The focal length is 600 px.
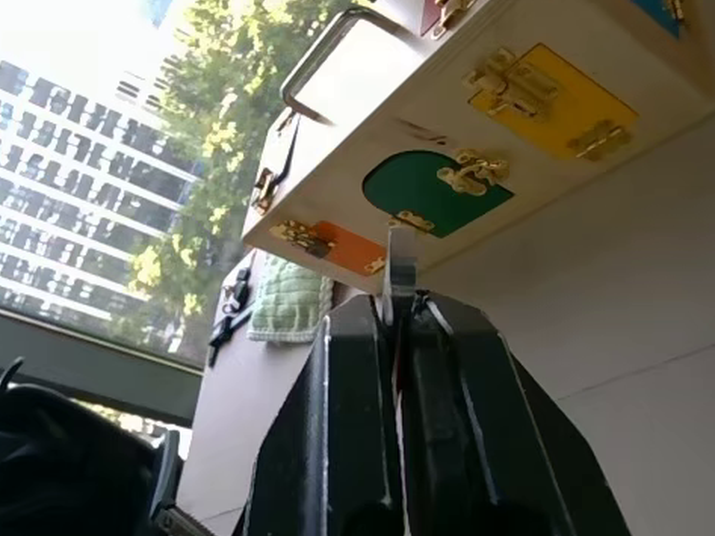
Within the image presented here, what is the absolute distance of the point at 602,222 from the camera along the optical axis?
0.335 metres

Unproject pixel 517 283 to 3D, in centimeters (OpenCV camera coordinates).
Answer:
(9.8, 0.9, 37.2)

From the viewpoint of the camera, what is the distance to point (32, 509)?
861 millimetres

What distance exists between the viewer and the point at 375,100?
32.5 cm

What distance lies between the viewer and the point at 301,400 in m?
0.071

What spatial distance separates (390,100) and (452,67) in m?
0.038

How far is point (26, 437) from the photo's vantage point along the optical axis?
2.921 feet

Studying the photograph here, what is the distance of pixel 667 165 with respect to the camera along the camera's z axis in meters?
0.314

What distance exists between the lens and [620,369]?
29.1 centimetres

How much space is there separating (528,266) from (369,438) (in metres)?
0.325

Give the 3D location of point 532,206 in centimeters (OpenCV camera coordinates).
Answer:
(11.0, -3.9, 38.0)

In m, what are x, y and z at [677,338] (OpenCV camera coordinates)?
(0.144, 0.032, 0.273)

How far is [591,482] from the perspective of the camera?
63 millimetres

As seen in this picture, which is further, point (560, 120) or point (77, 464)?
point (77, 464)

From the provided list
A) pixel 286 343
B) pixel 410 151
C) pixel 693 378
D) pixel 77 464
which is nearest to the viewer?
pixel 693 378

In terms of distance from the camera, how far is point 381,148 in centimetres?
35.1

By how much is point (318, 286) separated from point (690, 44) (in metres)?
0.365

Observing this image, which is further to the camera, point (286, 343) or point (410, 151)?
point (286, 343)

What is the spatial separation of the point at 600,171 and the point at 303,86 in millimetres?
204

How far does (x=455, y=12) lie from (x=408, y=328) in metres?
0.237

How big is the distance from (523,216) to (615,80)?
116mm

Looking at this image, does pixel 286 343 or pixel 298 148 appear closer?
pixel 298 148

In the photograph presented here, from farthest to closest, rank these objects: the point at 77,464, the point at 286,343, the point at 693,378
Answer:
the point at 77,464 → the point at 286,343 → the point at 693,378
